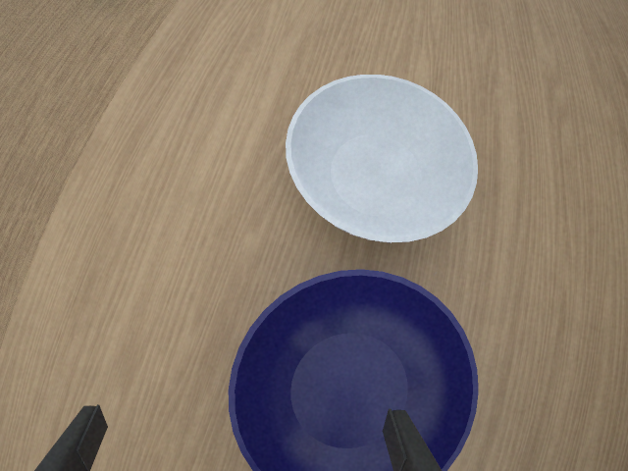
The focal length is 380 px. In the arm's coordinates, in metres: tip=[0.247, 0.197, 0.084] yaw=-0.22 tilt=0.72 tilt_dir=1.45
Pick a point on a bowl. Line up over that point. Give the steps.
Bowl: at (350, 375)
Spot straight below the gripper: (263, 406)
Gap right in the image ≈ 0.046 m
Gap up in the image ≈ 0.015 m
Image right, in the arm's axes = (cos(yaw), sin(yaw)) = (cos(-0.22), sin(-0.22)) = (0.976, -0.218)
Image up, in the arm's axes = (-sin(yaw), cos(yaw)) = (0.218, 0.976)
Move = gap right × image right + gap up × image up = 0.046 × (0.976, -0.218) + 0.015 × (0.218, 0.976) = (0.048, 0.005) m
Target = tip + move = (0.247, 0.197) + (0.048, 0.005) = (0.295, 0.202) m
Distance to move = √(0.048² + 0.005²) = 0.048 m
Already lined up (within 0.02 m)? 0.048 ≥ 0.02, so no
